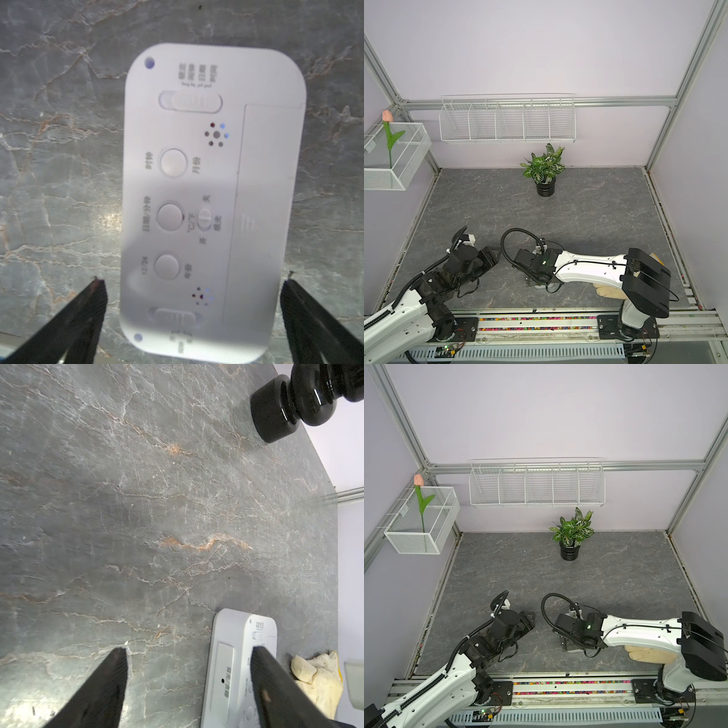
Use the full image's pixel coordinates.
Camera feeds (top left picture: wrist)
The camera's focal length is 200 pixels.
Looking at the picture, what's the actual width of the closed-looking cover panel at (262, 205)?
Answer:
Probably around 24 mm.
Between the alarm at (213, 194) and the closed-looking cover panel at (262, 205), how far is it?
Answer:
roughly 22 mm
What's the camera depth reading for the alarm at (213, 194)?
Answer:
Roughly 91 mm from the viewpoint.
